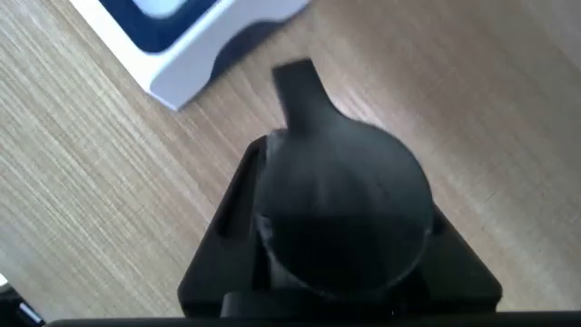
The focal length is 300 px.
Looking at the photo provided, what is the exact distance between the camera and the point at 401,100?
0.552ft

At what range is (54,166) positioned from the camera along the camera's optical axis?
0.169m

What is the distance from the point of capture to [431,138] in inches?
6.67

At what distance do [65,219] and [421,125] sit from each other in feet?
0.701

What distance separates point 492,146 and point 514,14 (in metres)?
0.076

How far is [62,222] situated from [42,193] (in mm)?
21

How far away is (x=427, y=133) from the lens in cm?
16.9

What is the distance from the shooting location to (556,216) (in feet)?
0.564

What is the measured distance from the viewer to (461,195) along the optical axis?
0.171 m

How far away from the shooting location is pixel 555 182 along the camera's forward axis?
0.171m

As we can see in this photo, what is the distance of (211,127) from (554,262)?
0.709 feet

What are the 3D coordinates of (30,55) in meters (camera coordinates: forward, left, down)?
(0.166, 0.147, -0.060)

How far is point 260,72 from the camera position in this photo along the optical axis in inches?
6.60

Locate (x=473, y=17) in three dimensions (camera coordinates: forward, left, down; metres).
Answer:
(0.166, -0.104, -0.082)

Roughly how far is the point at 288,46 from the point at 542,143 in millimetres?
157

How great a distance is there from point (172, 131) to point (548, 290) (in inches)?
9.47

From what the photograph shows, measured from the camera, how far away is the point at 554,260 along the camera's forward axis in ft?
0.569

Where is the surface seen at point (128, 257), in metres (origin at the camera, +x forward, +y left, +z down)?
(0.172, 0.095, 0.056)
